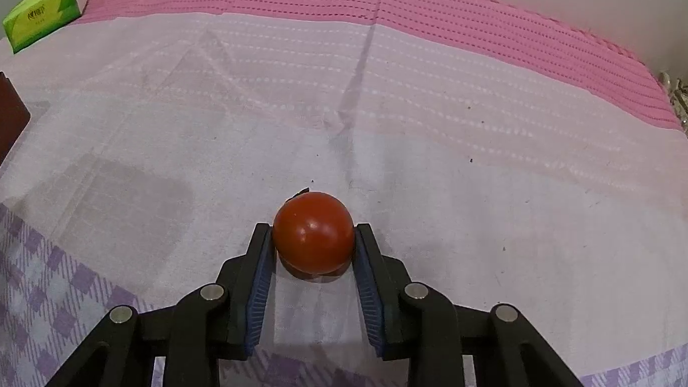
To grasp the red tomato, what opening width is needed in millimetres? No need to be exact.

29mm

